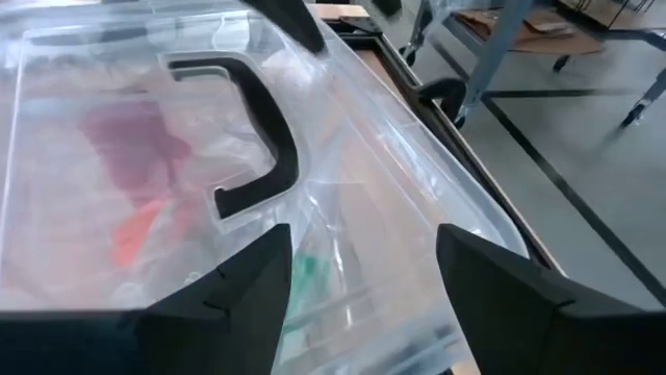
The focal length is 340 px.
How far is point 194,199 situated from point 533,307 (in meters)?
0.262

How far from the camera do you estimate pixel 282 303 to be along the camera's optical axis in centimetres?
9.6

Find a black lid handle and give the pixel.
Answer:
(265, 136)

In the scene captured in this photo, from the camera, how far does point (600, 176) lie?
1.394 m

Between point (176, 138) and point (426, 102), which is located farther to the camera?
point (426, 102)

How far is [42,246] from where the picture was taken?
0.237 m

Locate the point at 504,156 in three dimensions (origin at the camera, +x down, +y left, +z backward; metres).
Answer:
(-0.126, -0.707, -1.395)

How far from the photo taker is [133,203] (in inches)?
10.52

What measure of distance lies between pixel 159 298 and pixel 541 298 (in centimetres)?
23.2

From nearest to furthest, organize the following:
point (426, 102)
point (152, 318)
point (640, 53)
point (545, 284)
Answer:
point (152, 318) → point (545, 284) → point (426, 102) → point (640, 53)

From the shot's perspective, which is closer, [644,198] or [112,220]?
[112,220]

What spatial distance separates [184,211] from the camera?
0.882ft

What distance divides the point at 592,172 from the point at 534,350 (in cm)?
170.6

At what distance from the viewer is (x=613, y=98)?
180.3 cm

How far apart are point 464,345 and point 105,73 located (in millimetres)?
425

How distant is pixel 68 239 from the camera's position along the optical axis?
24.2 centimetres

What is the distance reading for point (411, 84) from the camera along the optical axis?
16.37 inches

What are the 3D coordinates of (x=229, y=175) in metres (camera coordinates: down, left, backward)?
(-0.010, 0.091, -0.298)
